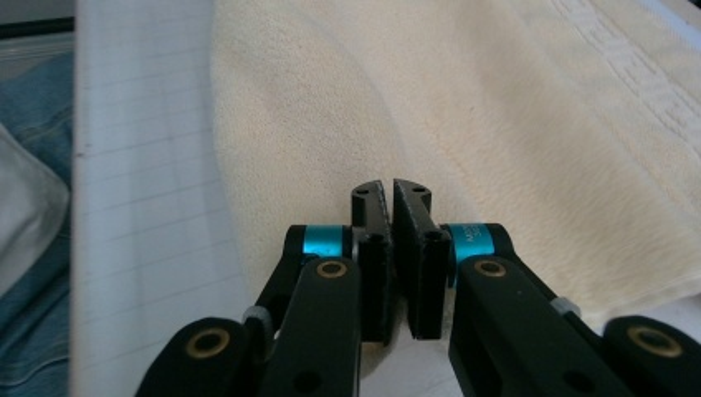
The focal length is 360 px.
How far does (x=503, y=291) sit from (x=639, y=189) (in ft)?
0.63

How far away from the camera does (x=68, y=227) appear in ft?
0.91

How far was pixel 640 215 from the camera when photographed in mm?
192

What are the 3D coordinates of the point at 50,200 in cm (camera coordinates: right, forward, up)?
(-22.5, 26.8, -0.2)

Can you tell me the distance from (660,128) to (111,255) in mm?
355

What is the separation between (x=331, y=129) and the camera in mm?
191

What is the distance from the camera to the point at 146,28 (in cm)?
26.9

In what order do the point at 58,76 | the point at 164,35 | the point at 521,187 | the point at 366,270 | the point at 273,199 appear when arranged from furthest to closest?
the point at 58,76 > the point at 164,35 > the point at 521,187 > the point at 273,199 > the point at 366,270

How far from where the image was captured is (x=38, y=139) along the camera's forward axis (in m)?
0.31

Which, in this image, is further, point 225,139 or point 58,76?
point 58,76

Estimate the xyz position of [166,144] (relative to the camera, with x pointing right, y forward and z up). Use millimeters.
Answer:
(-110, 214, 32)

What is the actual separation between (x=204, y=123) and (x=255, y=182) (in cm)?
7.6

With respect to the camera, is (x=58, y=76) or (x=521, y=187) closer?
(x=521, y=187)

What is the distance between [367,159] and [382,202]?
7.1 centimetres

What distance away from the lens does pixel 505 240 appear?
0.275 ft

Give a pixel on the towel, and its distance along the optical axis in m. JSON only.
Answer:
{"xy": [496, 124], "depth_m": 0.233}

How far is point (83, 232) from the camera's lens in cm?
18.2

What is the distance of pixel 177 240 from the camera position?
0.18 meters
